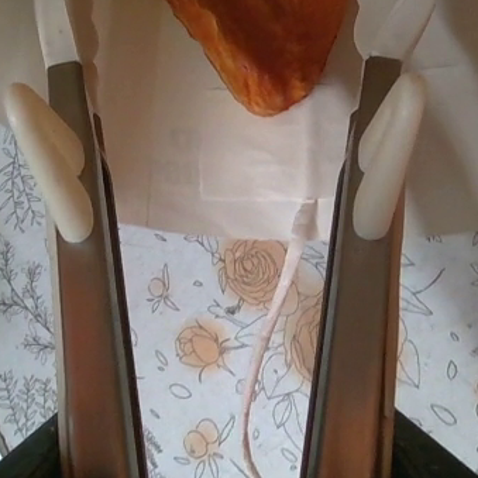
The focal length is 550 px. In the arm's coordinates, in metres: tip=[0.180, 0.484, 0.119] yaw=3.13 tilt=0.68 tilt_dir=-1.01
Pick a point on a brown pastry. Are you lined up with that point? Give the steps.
Brown pastry: pixel (246, 2)
Where the gripper would land if lowered vertically: (343, 360)
Error right in the picture: about -0.013 m
Error up in the picture: about 0.106 m
Picture right, in the arm's axes = (cos(yaw), sin(yaw)) = (cos(3.13), sin(3.13)) = (-1.000, 0.012)
Picture up, in the arm's axes = (-sin(yaw), cos(yaw)) = (-0.012, -1.000)
Move = error right * picture right + error up * picture up = -0.013 * (-1.000, 0.012) + 0.106 * (-0.012, -1.000) = (0.012, -0.106) m
Goal = tip + move = (0.180, 0.484) + (0.012, -0.106) = (0.192, 0.378) m
Length of the move = sqrt(0.012^2 + (-0.106)^2) = 0.107 m
Lined up (within 0.02 m)? 0.107 >= 0.02, so no
